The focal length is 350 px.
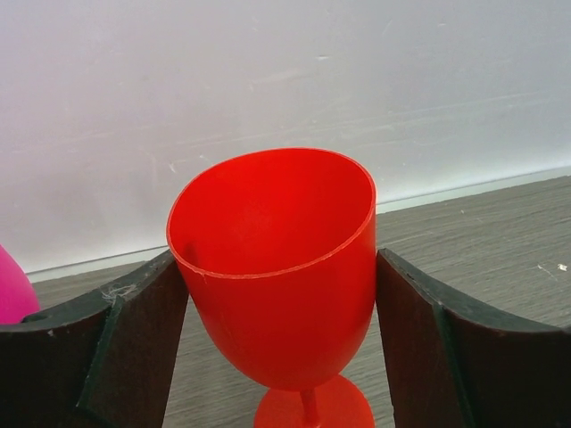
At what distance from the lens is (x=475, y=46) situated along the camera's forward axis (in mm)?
290

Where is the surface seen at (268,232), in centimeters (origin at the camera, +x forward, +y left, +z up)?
(16.8, 0.8, -0.8)

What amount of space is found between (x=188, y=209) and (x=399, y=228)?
0.26m

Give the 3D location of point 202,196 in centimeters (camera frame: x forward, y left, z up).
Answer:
(14.6, 3.5, 0.8)

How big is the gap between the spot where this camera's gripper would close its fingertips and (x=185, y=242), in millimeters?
40

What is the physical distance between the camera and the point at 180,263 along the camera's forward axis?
4.37 inches

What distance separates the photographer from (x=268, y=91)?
10.82 inches

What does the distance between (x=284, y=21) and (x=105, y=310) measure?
0.757 feet

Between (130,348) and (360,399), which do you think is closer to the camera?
(130,348)

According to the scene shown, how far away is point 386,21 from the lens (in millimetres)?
259

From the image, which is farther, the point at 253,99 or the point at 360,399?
the point at 253,99

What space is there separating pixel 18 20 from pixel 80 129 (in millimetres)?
75

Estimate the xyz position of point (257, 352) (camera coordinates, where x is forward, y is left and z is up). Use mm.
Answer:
(114, 9, -45)

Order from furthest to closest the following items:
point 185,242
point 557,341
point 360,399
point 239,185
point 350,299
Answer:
point 360,399 > point 239,185 > point 185,242 > point 350,299 > point 557,341

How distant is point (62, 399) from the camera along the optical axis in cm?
6.5

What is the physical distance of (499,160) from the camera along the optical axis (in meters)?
0.39

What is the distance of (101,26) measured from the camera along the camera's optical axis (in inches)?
8.63

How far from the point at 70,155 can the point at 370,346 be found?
276 mm

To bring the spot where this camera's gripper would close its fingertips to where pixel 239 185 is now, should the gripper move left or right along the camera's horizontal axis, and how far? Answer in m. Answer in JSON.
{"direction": "left", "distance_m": 0.019}

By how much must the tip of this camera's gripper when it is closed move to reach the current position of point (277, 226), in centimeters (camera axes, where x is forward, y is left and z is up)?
(1.9, 0.2, 1.1)

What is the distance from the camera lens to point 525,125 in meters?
0.36

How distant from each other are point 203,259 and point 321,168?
64 millimetres

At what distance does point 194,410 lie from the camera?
23.7cm

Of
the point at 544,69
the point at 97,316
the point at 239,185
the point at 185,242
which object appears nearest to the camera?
the point at 97,316

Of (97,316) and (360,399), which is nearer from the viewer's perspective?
(97,316)

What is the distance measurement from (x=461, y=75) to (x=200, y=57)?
8.80 inches

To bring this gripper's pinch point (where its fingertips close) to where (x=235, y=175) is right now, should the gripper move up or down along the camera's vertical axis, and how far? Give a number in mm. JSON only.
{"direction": "up", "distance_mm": 35}
